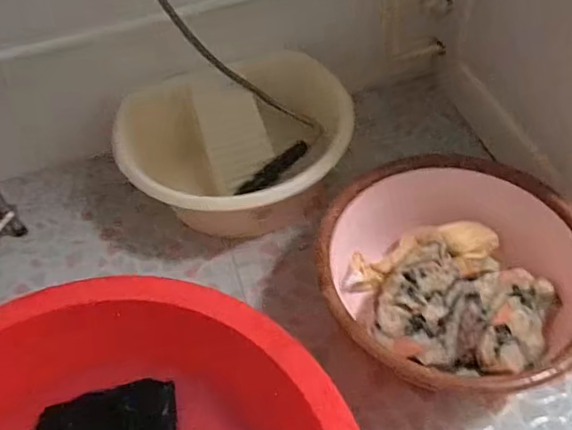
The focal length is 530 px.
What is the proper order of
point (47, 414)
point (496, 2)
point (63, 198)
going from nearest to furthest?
point (47, 414)
point (496, 2)
point (63, 198)

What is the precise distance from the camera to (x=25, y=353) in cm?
79.6

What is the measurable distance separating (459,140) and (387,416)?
0.609 metres

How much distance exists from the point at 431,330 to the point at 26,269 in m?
0.732

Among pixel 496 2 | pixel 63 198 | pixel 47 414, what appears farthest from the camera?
pixel 63 198

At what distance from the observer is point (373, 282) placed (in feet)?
2.990

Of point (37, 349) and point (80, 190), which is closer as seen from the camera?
point (37, 349)

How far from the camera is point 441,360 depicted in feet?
2.682

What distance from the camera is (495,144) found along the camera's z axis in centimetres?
107.3

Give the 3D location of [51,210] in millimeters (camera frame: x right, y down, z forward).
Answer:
(-472, -10, 1074)

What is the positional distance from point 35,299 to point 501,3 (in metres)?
0.926

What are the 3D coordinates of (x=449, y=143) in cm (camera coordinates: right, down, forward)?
(35.2, -15.4, 115.1)

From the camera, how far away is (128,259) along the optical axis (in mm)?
999

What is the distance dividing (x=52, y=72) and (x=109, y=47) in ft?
0.412

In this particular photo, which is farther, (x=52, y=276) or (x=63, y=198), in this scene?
(x=63, y=198)

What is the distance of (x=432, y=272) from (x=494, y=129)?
14.80 inches

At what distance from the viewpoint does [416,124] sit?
1171mm

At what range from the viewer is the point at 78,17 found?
1.005 m

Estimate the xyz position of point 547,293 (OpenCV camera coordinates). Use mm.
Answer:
(394, 118, 805)

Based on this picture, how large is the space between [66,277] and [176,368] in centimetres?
33.5

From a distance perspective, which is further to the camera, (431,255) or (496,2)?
(496,2)

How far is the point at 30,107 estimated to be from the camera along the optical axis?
0.997m

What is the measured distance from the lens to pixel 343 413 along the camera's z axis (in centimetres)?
63.8
